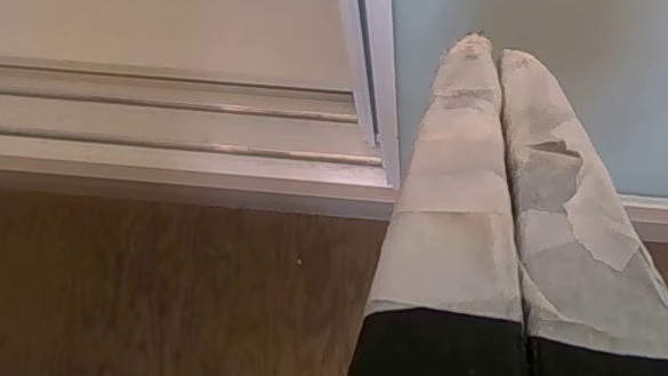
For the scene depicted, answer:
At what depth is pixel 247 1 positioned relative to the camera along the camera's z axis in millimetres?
752

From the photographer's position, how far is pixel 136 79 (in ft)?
2.42

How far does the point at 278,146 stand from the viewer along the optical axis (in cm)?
70.2

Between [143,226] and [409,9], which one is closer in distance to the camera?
[409,9]

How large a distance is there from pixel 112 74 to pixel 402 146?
1.067ft

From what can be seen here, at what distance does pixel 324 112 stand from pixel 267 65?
0.249 ft

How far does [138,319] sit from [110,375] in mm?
53

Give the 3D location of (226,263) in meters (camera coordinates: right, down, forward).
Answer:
(-0.101, 0.071, 0.743)

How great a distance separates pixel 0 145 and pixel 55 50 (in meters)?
0.10

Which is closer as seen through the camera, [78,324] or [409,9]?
[409,9]

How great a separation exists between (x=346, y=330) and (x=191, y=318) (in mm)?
147

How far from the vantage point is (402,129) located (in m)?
0.54

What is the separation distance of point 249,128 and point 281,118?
0.103 feet

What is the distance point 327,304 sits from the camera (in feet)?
2.36

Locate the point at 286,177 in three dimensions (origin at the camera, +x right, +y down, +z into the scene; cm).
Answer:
(-4.2, -1.1, 69.1)

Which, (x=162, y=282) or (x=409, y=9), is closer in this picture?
(x=409, y=9)

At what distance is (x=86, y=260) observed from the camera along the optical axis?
29.81 inches

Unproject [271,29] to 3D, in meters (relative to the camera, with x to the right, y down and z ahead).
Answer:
(-0.062, -0.160, 0.740)

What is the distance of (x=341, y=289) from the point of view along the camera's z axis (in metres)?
0.72

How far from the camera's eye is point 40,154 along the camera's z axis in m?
0.72

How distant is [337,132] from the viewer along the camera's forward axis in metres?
0.70
